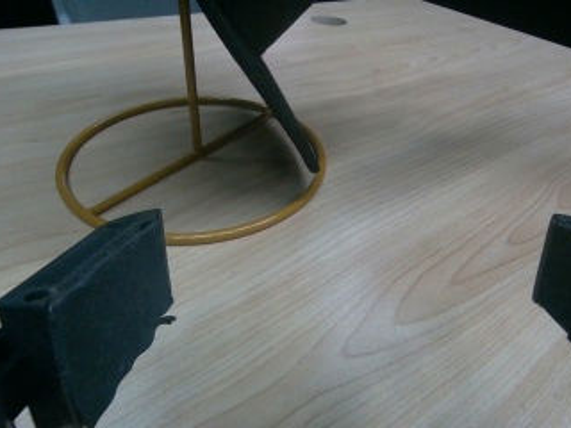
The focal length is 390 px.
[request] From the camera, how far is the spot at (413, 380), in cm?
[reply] 14.2cm
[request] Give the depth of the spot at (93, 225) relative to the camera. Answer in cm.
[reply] 20.0cm
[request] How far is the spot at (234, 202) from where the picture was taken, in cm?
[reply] 22.0cm
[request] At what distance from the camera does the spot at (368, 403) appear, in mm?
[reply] 136mm
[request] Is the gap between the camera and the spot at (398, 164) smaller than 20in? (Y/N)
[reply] Y
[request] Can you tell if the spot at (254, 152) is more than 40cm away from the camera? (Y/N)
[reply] N
